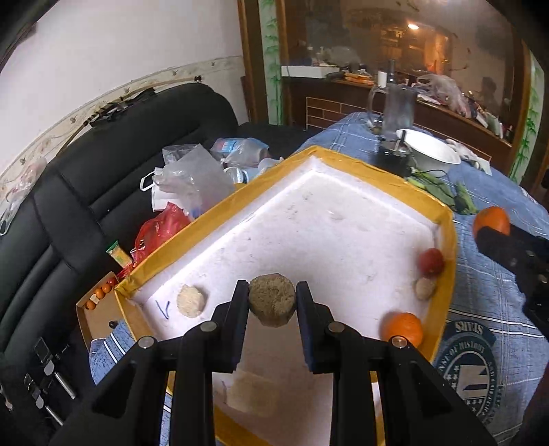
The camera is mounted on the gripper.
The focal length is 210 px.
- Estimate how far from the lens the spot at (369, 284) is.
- The depth of the spot at (369, 284) is 0.187 m.
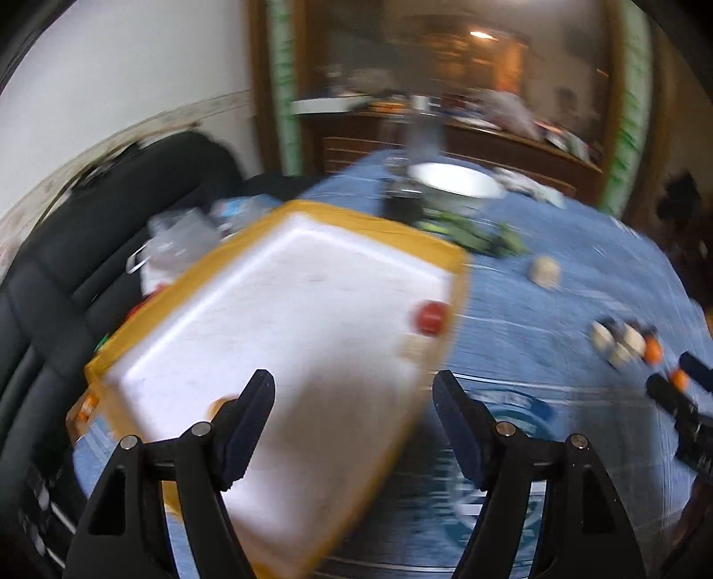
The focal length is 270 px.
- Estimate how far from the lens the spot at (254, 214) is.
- The depth of the spot at (254, 214) is 0.792 m.
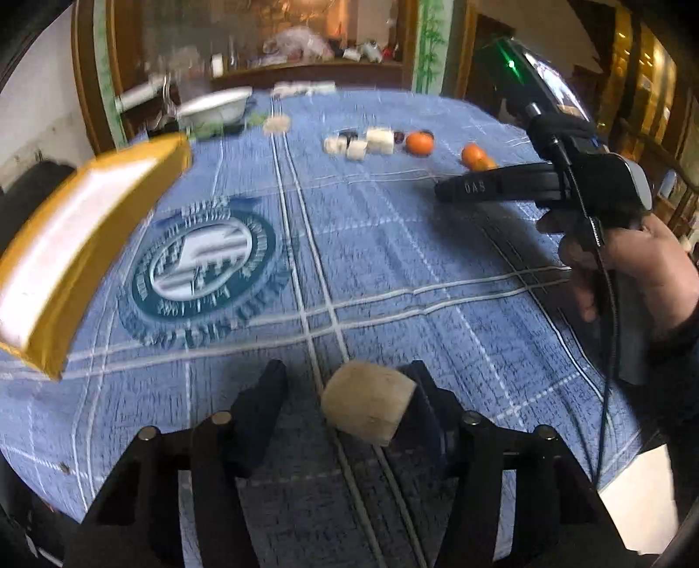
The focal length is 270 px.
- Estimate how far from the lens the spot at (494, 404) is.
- The depth of the spot at (494, 404) is 0.114 m.
